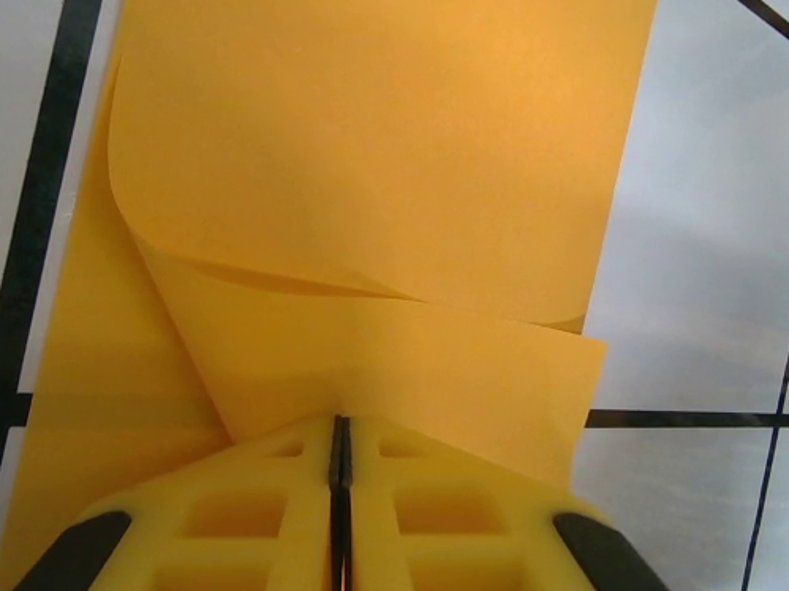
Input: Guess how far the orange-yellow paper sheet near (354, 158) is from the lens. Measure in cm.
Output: 9.1
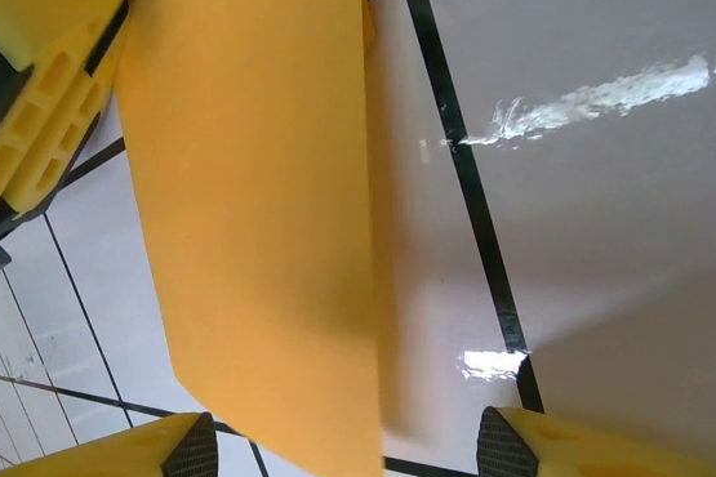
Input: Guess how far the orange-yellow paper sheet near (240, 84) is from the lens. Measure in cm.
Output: 11.4
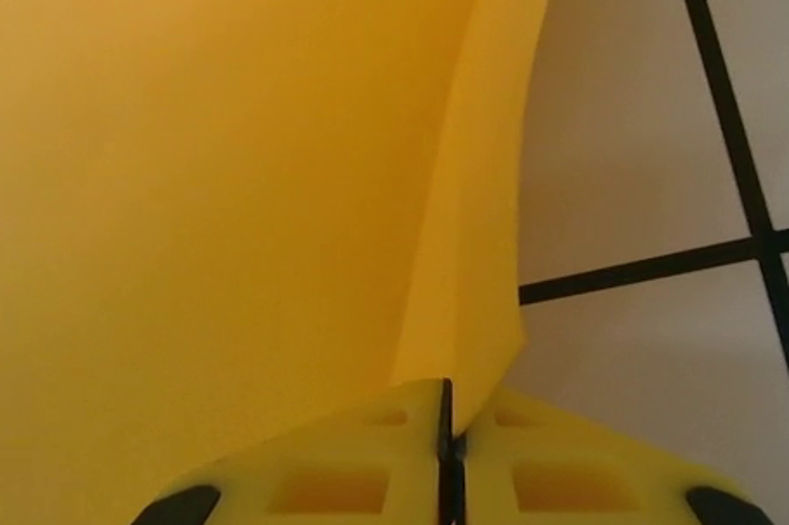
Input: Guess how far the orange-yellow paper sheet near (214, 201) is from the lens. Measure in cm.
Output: 12.3
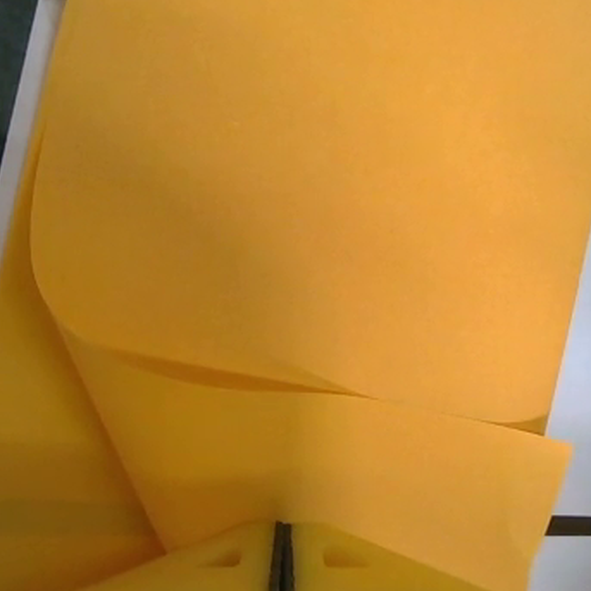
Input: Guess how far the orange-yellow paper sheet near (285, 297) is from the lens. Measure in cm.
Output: 9.0
